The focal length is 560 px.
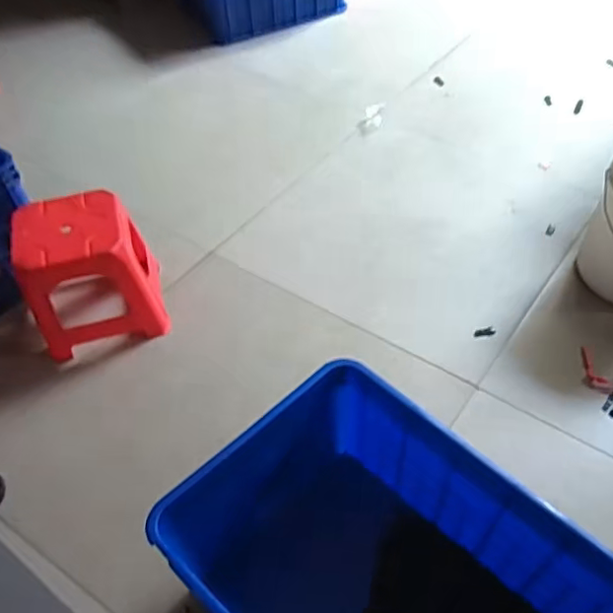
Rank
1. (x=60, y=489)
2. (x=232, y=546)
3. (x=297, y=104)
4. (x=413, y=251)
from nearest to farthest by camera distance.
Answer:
(x=232, y=546), (x=60, y=489), (x=413, y=251), (x=297, y=104)

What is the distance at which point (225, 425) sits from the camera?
1309 millimetres

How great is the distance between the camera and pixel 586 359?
4.185 ft

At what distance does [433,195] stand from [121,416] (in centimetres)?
109.3

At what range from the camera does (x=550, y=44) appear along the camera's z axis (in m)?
2.487

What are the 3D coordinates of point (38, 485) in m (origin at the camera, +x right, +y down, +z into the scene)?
(-0.562, 0.387, 1.192)

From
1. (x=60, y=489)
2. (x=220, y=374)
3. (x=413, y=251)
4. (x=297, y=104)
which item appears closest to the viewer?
(x=60, y=489)

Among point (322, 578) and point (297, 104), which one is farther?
point (297, 104)

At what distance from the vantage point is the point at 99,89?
7.174 ft

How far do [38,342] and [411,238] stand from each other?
1.010m

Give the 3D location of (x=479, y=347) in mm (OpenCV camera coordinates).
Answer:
(421, 105, 1328)

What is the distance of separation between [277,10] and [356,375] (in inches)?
82.34

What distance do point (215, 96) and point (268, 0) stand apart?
60.4cm

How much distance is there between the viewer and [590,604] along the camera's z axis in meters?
0.763

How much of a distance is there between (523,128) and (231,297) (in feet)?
4.120

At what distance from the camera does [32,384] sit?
145.3 cm

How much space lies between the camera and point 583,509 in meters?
1.025

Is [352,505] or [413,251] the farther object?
[413,251]

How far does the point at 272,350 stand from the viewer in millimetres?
1372

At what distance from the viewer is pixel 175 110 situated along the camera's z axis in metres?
2.099

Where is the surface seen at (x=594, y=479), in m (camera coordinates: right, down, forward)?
(0.576, 0.346, 1.035)

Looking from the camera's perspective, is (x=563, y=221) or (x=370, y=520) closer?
(x=370, y=520)

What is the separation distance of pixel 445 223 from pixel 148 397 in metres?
0.951
